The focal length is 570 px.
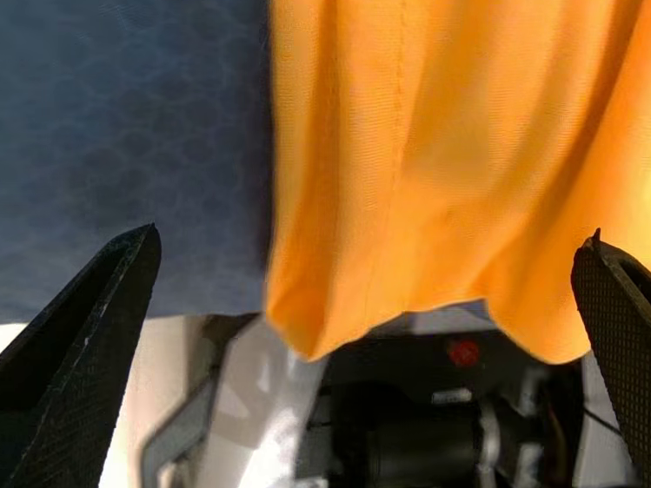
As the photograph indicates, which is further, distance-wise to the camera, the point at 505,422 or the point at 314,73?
the point at 505,422

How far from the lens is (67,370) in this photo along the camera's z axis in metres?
0.082

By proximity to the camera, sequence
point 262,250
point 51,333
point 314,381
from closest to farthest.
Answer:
point 51,333 < point 262,250 < point 314,381

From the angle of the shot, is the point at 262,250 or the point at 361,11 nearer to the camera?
the point at 361,11

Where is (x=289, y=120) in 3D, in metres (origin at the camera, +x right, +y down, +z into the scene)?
(-0.007, -0.025, 0.117)

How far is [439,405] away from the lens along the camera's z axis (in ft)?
1.834

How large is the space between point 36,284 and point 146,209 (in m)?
0.043

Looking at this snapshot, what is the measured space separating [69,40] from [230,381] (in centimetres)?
41.0

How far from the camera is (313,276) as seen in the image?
0.142 m

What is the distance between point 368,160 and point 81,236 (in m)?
0.071

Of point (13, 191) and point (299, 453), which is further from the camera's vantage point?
point (299, 453)

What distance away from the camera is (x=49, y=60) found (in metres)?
0.105

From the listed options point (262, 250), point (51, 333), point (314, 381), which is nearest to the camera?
point (51, 333)

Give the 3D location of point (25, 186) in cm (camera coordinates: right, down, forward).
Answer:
(-6.4, -1.2, 12.0)

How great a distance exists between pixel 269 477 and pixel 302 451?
42 mm

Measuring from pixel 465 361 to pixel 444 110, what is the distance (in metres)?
0.444

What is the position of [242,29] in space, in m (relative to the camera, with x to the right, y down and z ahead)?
(-0.016, -0.041, 0.109)

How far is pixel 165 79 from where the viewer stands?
11.2cm

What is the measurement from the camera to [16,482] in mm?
67

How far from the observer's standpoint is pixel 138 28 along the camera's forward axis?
4.15 inches

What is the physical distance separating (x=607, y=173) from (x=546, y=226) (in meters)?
0.021

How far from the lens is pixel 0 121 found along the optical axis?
4.30 inches

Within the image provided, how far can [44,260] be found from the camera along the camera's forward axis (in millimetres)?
138
